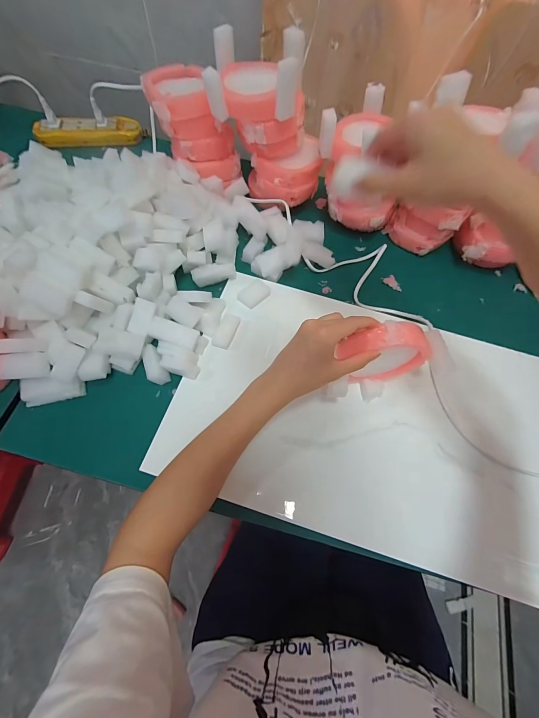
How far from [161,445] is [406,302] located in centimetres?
39.9

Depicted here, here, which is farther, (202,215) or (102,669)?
(202,215)

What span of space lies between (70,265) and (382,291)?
425 mm

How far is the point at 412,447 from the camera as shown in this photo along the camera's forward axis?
1.226 feet

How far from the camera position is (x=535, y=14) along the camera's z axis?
42.7cm

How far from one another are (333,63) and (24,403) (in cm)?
71.8

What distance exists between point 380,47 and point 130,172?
0.451 m

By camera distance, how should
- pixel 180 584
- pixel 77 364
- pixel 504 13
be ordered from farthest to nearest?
pixel 180 584, pixel 504 13, pixel 77 364

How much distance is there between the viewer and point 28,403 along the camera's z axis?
358mm

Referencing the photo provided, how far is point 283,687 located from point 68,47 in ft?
3.654

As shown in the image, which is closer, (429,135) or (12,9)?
(429,135)

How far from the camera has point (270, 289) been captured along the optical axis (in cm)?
44.1

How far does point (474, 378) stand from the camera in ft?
1.307

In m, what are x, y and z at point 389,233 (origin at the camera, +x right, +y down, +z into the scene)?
(0.204, -0.215, 0.518)

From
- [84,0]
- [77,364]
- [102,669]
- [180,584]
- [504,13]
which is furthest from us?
[180,584]

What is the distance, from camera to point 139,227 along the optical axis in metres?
0.397

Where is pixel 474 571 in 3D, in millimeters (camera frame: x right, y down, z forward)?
(217, 224, 321)

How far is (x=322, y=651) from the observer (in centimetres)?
27.6

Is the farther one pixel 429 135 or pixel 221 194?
pixel 221 194

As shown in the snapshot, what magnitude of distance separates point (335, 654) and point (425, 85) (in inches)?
29.84

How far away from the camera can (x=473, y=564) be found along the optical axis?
12.76 inches

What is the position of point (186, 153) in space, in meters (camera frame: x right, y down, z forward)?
(-0.129, -0.319, 0.470)

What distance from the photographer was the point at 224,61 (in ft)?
1.372
